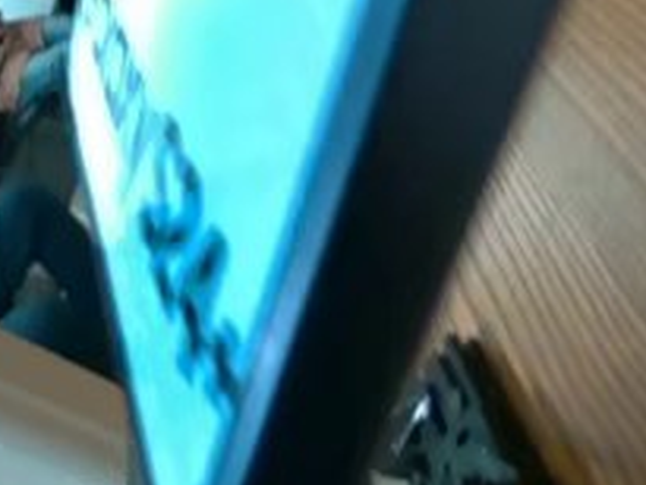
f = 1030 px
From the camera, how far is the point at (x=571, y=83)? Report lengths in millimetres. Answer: 530 millimetres
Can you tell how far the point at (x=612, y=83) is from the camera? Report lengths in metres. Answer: 0.505 metres
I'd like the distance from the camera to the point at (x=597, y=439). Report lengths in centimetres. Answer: 46.6 centimetres
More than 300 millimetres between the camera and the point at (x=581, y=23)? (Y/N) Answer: Y
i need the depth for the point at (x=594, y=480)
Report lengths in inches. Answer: 18.2 inches
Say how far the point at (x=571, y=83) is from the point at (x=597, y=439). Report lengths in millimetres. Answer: 178 millimetres
